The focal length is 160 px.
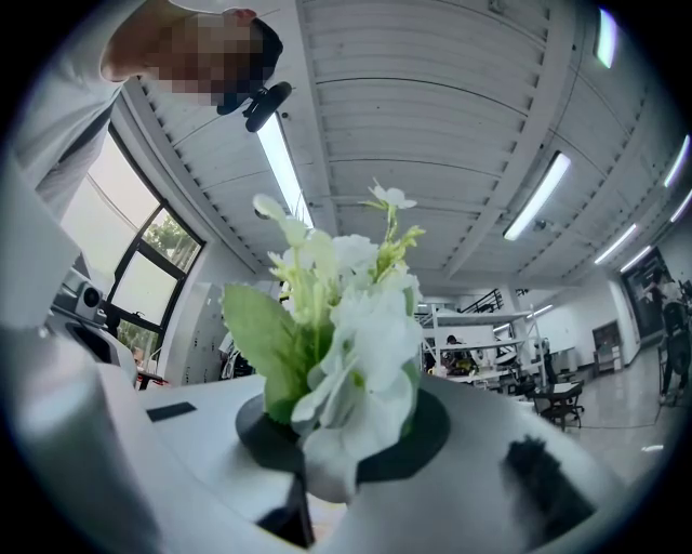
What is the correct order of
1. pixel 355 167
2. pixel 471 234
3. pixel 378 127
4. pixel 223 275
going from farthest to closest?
pixel 223 275
pixel 471 234
pixel 355 167
pixel 378 127

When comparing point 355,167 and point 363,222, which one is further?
point 363,222

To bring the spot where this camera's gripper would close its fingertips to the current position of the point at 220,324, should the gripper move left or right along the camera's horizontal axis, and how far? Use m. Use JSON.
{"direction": "left", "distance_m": 1.779}

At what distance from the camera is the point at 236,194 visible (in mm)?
1826

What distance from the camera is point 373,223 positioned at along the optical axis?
85.19 inches

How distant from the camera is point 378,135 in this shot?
120.4cm

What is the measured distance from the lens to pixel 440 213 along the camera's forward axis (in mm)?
1866

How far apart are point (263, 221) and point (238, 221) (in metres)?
0.477

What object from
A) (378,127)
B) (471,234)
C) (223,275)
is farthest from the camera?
(223,275)

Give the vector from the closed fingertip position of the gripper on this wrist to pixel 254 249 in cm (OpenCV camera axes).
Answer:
(-181.7, -60.4, 281.4)

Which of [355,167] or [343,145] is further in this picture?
[355,167]

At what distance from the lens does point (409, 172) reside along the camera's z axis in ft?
4.858

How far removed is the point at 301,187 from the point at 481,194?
203.4 centimetres

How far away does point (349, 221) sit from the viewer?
85.47 inches

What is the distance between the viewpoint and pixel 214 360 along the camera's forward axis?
1718mm

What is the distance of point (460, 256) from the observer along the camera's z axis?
2.327 meters

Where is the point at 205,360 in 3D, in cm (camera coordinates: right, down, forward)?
(-183.7, 107.8, 158.2)

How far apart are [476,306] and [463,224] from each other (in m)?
7.297

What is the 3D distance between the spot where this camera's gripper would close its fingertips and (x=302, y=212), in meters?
1.727

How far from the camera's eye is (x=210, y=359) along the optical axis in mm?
1653

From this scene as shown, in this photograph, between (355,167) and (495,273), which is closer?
(355,167)

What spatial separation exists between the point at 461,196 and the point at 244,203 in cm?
282.7

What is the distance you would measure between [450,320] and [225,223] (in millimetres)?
3906

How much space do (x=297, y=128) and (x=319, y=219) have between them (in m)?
1.163

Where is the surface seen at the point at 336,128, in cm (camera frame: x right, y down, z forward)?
(-10.1, -134.8, 117.1)

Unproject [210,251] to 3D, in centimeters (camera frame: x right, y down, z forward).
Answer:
(-219.7, -41.5, 214.3)

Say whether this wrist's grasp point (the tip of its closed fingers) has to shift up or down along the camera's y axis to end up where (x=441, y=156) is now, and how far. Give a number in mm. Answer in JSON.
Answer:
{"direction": "up", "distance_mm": 1248}
